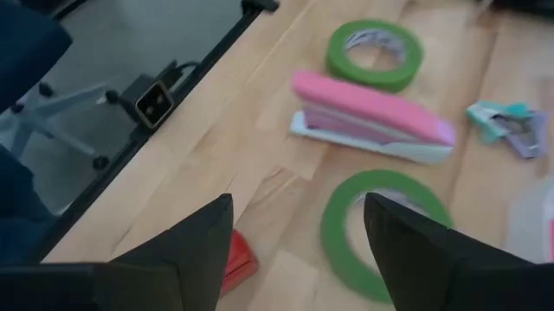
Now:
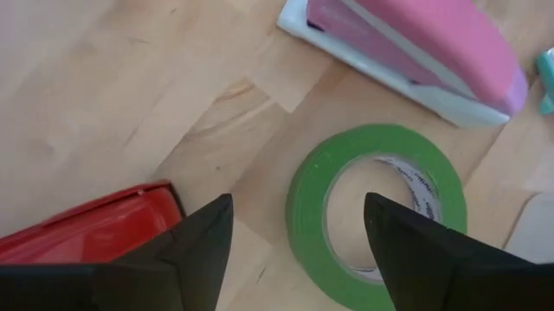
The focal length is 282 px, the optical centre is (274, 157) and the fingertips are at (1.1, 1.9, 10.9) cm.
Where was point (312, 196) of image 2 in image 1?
[335, 221]
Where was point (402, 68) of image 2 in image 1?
[371, 137]
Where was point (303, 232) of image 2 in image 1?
[334, 247]
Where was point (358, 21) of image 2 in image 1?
[334, 117]
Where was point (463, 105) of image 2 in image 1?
[420, 149]
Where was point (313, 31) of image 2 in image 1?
[312, 130]
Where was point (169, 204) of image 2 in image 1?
[244, 254]
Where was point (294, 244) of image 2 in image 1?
[331, 261]
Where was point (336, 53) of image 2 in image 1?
[329, 139]
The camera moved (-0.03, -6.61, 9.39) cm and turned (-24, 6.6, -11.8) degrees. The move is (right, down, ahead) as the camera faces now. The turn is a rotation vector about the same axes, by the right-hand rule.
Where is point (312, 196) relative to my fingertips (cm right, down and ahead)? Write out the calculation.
In image 1: (335, 221)
Lens distortion: small
Without the rotation = (335, 221) rotated by (24, -6.6, 11.8) degrees = (299, 109)
Disparity in y = 109 - 196 = -87 px
Pixels from centre = 109 - 157 = -48 px
Depth = (focal length × move down - pixels from centre × move ahead) / disparity = (282 × (-6.61) - (-48) × 9.39) / (-87) = (-1864.02 - (-450.72)) / (-87) = -1413.3 / (-87) = 16.2 cm
Right of the camera = (x - centre x) × depth / focal length = (312 - 274) × 16.2 / 282 = 2.2 cm
Down from the camera = (y - centre y) × depth / focal length = (196 - 157) × 16.2 / 282 = 2.2 cm
From the fingertips = (right, down, depth) - fingertips = (2.2, 2.2, 16.2) - (1.1, 1.9, 10.9) = (1.1, 0.3, 5.3) cm
Between the fingers? no
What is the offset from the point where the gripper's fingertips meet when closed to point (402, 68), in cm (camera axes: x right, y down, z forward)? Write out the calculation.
In image 1: (371, 137)
Lens distortion: small
Without the rotation = (371, 137) rotated by (24, -6.6, 11.8) degrees = (359, 31)
Disparity in x = 359 - 402 = -43 px
Pixels from centre = 359 - 274 = 85 px
Depth = (focal length × move right - pixels from centre × move ahead) / disparity = (282 × (-0.03) - 85 × 9.39) / (-43) = (-8.46 - 798.15) / (-43) = -806.61 / (-43) = 18.8 cm
Right of the camera = (x - centre x) × depth / focal length = (402 - 274) × 18.8 / 282 = 8.5 cm
Down from the camera = (y - centre y) × depth / focal length = (68 - 157) × 18.8 / 282 = -5.9 cm
From the fingertips = (right, down, depth) - fingertips = (8.5, -5.9, 18.8) - (1.1, 1.9, 10.9) = (7.4, -7.8, 7.9) cm
Between the fingers? no
